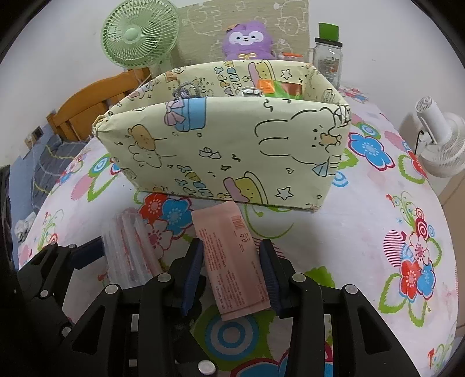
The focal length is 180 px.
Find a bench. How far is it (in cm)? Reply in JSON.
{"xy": [334, 246], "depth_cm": 12.5}
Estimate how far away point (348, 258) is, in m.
0.12
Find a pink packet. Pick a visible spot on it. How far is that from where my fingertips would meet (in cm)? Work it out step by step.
Where the fingertips would meet: at (232, 247), depth: about 12.9 cm
Pink packet: at (232, 261), depth: about 11.6 cm
Ahead = object depth - fingertip depth = 11.6 - 12.9 = -1.3 cm
Right of the fingertips: about 0.0 cm
Down from the fingertips: about 0.6 cm
Total distance = sqrt(ahead^2 + right^2 + down^2) = sqrt((-1.3)^2 + 0.0^2 + 0.6^2) = 1.4 cm
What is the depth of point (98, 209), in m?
0.18
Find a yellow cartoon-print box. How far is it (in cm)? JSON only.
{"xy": [227, 145], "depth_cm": 10.6}
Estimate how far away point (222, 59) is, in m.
0.45
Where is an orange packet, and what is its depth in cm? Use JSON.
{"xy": [266, 87], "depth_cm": 16.8}
